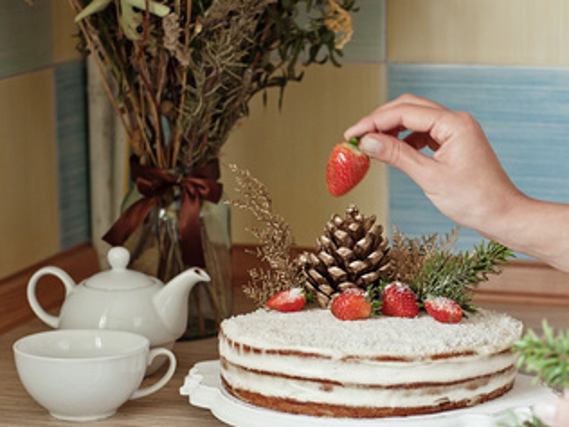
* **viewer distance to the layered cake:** 1.50 meters.
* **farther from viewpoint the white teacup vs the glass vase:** The glass vase.
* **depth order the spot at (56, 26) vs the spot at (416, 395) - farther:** The spot at (56, 26).
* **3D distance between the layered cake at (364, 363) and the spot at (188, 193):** 0.38 meters.
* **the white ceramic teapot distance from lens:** 1.72 meters.
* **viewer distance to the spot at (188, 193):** 1.79 meters.
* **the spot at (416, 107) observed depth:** 1.52 meters.
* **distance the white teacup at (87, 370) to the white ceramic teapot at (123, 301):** 0.16 meters.
